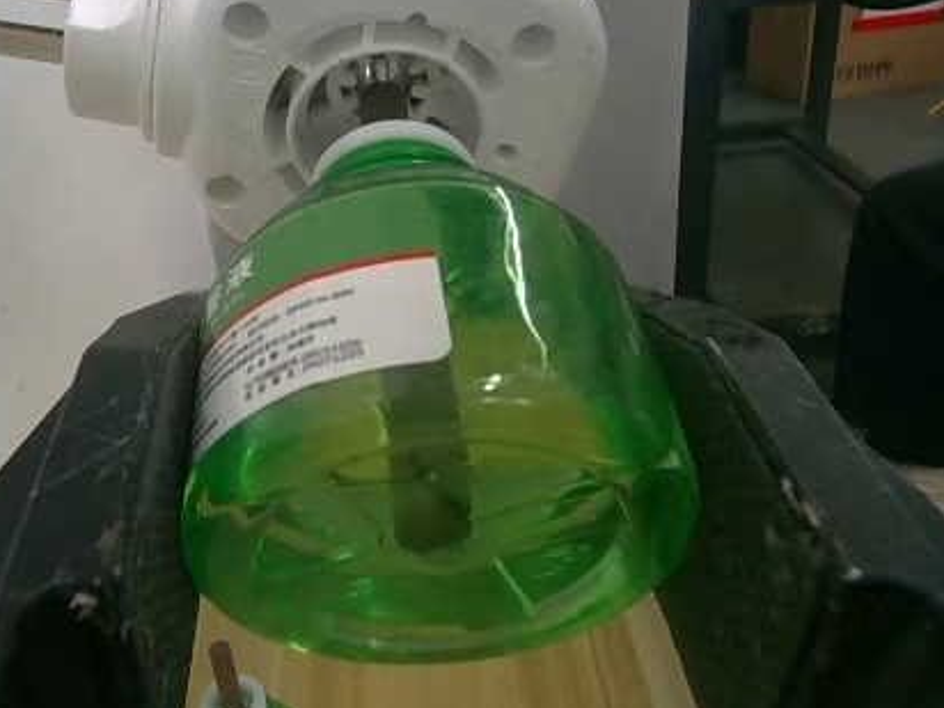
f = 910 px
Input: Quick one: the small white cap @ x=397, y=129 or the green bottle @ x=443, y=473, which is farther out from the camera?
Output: I think the small white cap.
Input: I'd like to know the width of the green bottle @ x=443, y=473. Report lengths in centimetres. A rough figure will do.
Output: 4 cm
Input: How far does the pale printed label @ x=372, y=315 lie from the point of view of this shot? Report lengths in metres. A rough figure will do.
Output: 0.07 m, roughly.
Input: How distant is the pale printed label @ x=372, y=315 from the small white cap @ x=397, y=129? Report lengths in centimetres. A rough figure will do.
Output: Close to 4 cm.
